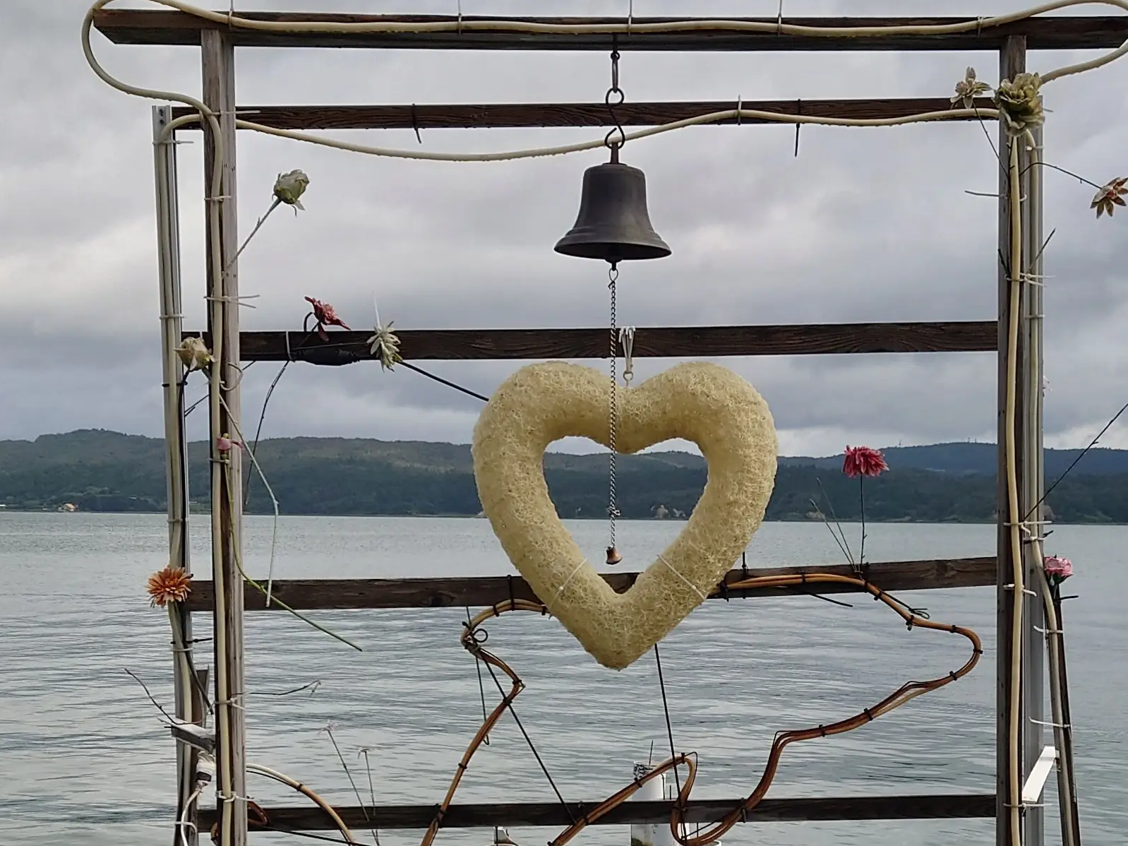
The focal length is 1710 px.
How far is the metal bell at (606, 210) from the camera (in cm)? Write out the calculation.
Endpoints: (555, 251), (671, 251)
Real size ≈ 30.4 cm
Size in pixels = 671 - 555 = 116 px
Depth = focal length · real size / size in pixels = 1710 · 30.4 / 116 = 448.1 cm
